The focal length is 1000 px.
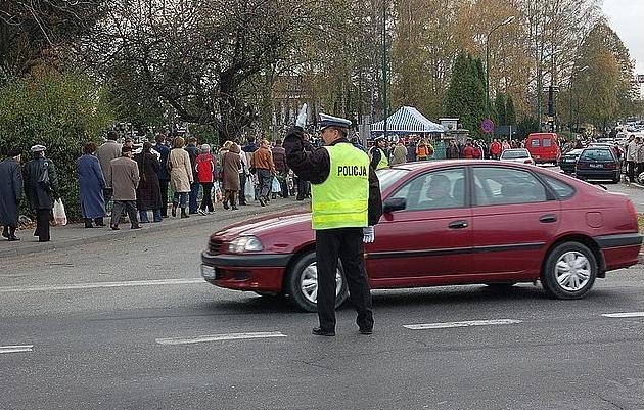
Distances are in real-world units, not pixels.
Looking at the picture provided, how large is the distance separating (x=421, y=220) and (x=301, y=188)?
780 inches

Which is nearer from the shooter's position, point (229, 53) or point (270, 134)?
point (229, 53)

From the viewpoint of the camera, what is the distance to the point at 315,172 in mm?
7898

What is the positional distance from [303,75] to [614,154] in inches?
511

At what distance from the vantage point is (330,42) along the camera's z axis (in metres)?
34.0

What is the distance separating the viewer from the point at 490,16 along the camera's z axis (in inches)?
2921

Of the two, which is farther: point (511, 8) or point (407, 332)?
point (511, 8)

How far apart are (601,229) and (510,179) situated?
102 centimetres

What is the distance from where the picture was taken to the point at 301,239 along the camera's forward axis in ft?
29.6

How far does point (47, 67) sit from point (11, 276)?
1523cm

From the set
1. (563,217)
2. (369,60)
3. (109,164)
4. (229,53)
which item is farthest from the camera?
(369,60)

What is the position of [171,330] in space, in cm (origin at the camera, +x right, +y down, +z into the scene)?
(-128, 107, 851)

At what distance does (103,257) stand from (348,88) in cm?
4798

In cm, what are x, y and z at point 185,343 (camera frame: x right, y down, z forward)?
(-108, 109, 795)

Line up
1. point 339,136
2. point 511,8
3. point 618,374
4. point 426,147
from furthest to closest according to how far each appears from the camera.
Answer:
point 511,8 → point 426,147 → point 339,136 → point 618,374

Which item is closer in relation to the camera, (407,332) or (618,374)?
(618,374)

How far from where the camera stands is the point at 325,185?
26.1ft

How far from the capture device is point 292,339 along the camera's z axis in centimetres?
800

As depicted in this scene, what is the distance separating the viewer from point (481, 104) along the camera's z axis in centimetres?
7062

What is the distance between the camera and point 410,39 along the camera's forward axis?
2694 inches

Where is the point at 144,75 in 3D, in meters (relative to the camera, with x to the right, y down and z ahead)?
(-5.86, -4.29, 33.16)

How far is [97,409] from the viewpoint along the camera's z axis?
599cm

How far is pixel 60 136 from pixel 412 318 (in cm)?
1272
